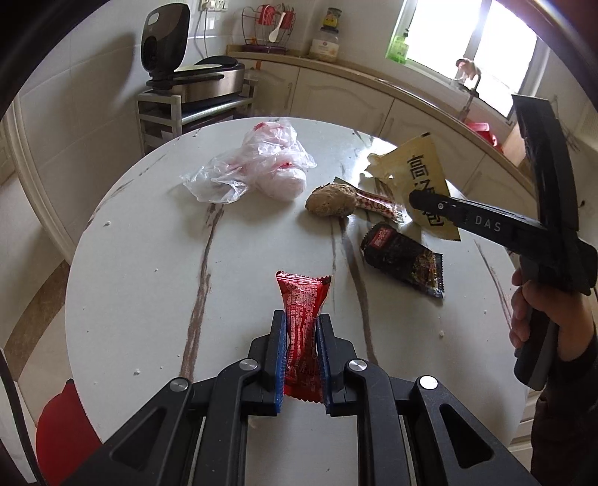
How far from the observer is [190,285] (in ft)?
0.50

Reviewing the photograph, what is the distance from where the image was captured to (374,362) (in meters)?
0.14

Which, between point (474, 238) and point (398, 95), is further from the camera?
point (398, 95)

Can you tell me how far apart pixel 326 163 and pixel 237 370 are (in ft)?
0.91

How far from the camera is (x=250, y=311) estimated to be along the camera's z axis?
151mm

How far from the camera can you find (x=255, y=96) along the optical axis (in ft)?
2.63

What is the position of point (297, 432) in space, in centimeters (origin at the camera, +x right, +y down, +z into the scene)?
(-0.1, 10.0, 10.9)

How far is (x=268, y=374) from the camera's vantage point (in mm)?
72

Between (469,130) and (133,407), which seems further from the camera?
(469,130)

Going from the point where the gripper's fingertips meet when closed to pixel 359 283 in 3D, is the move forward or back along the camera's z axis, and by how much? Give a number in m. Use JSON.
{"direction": "forward", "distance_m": 0.053}

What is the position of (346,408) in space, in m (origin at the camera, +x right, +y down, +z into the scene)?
(0.015, 0.048, 0.064)

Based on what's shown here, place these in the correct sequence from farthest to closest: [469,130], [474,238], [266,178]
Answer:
[469,130]
[474,238]
[266,178]

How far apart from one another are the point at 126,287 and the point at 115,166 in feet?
2.87

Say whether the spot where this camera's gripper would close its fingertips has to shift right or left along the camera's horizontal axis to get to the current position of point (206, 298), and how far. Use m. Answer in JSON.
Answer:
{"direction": "left", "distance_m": 0.063}

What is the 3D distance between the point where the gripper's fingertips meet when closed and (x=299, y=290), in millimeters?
18

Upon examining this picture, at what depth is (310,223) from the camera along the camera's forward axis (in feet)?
0.70

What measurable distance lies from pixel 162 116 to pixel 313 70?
0.59m

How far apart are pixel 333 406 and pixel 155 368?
0.372 feet

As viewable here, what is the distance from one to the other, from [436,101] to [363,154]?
3.669 ft

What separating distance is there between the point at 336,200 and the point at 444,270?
13.7 cm

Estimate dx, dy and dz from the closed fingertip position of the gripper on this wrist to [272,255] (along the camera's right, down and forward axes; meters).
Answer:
(-0.021, -0.038, 0.052)

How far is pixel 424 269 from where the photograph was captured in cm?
19.3

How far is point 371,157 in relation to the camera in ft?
0.93

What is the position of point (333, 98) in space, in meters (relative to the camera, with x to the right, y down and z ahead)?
(0.134, -0.637, 0.762)

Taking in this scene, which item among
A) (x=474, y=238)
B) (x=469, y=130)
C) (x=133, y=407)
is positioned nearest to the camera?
(x=133, y=407)

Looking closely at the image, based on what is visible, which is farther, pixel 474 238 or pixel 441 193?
pixel 474 238

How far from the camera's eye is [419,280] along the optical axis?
18.8 cm
